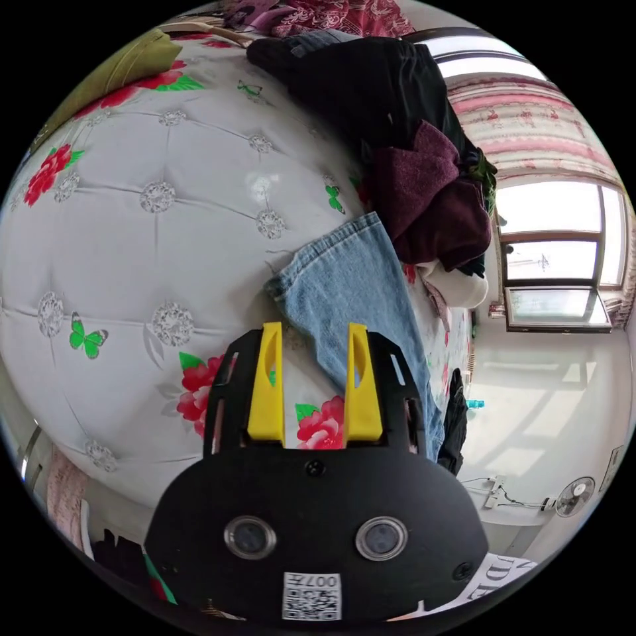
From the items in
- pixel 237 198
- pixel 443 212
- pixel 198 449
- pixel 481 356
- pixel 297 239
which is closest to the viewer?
pixel 198 449

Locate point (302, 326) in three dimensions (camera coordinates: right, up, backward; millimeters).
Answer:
(-19, -5, -185)

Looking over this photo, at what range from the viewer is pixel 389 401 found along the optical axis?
7.2 centimetres

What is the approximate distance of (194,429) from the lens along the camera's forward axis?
0.12m

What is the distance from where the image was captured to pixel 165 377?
109mm

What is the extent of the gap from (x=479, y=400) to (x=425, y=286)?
1.70 metres

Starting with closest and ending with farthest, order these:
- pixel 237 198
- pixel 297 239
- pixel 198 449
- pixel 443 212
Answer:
pixel 198 449 → pixel 237 198 → pixel 297 239 → pixel 443 212

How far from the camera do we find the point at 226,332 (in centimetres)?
14.6

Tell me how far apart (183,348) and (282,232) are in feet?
0.48

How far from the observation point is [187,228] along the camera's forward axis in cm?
11.9

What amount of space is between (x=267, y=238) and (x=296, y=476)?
18.7 cm

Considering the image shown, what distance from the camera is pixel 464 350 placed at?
1.20 metres

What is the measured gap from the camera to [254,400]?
70 millimetres

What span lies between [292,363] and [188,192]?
19.5cm

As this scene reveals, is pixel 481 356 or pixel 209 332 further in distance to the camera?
pixel 481 356

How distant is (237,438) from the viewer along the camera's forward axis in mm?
56

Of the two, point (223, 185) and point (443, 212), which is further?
point (443, 212)

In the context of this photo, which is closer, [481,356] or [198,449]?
[198,449]

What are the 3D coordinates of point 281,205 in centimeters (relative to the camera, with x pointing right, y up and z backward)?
(-4.4, 12.9, -17.9)

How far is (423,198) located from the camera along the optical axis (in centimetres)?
26.0

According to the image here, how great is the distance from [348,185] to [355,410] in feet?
1.08

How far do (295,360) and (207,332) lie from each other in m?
0.09

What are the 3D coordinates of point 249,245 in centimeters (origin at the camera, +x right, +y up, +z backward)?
(-6.7, 7.1, -15.8)
